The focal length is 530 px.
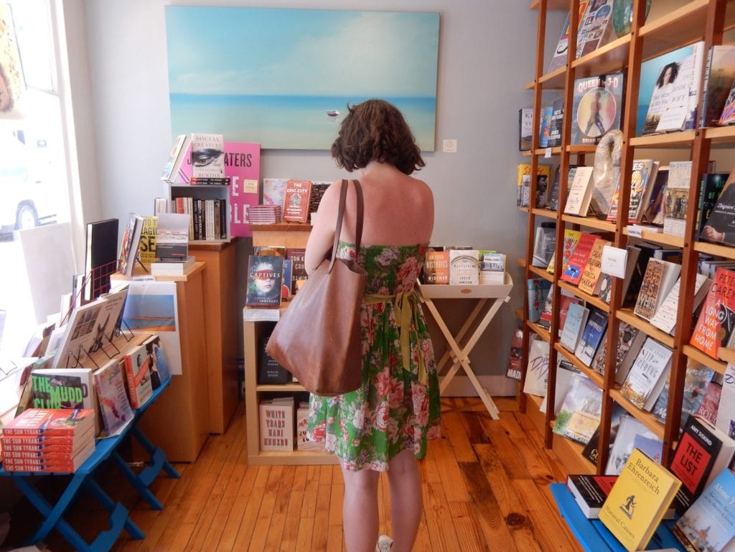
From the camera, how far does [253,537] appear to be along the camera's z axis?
7.14ft

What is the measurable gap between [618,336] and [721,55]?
118 centimetres

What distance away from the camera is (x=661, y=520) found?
1279mm

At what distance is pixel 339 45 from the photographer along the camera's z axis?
122 inches

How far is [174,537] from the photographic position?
7.10 ft

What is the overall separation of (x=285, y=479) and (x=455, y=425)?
1093mm

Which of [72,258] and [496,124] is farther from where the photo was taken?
[496,124]

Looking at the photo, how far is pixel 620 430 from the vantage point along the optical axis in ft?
7.62

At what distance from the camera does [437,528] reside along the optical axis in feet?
7.35

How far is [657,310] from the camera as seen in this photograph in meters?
2.02

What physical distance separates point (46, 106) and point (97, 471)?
1.87m

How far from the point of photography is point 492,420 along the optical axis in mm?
3232

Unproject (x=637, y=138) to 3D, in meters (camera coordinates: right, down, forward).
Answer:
(1.06, -0.54, 2.07)

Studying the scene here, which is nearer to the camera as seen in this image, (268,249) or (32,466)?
(32,466)

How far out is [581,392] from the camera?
2.67 meters

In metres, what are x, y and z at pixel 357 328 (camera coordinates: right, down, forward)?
(-0.03, 0.15, 1.49)

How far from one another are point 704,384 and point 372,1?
2.61 meters

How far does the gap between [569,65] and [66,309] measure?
101 inches

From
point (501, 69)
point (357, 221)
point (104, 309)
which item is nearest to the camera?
point (357, 221)

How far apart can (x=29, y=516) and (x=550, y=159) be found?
331cm

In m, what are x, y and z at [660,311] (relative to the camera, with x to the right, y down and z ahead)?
(1.10, 0.13, 1.97)

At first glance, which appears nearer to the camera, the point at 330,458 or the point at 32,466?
the point at 32,466

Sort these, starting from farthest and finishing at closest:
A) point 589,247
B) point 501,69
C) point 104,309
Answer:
point 501,69, point 589,247, point 104,309
